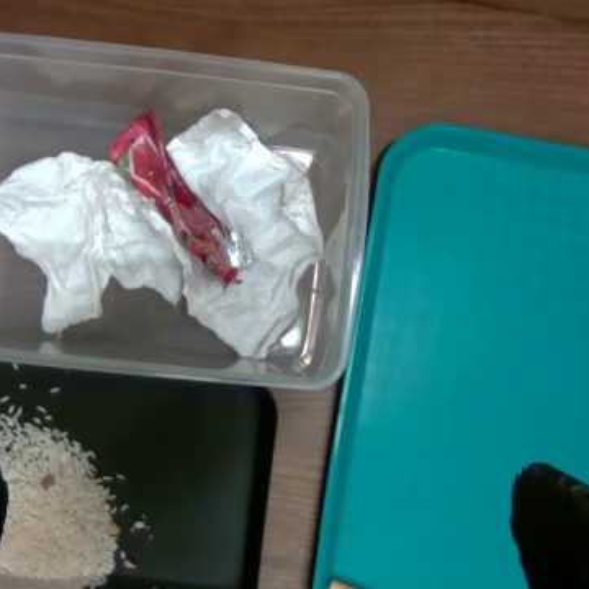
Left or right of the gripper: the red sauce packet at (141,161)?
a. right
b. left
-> b.
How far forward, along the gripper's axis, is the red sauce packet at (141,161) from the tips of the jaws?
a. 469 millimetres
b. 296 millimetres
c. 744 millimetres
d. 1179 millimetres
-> b.
